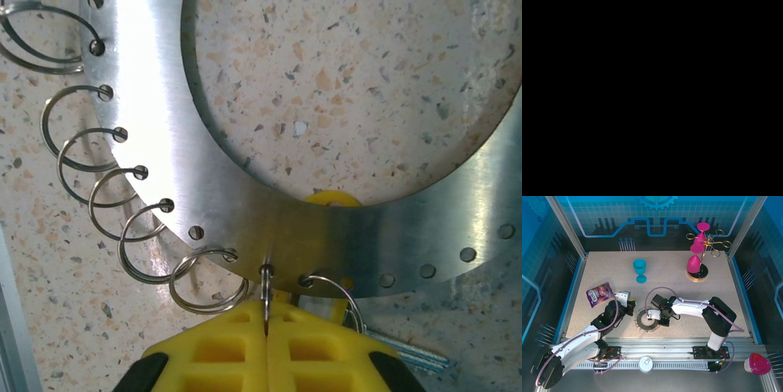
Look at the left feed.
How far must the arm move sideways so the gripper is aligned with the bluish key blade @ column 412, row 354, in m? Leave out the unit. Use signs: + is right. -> +0.046
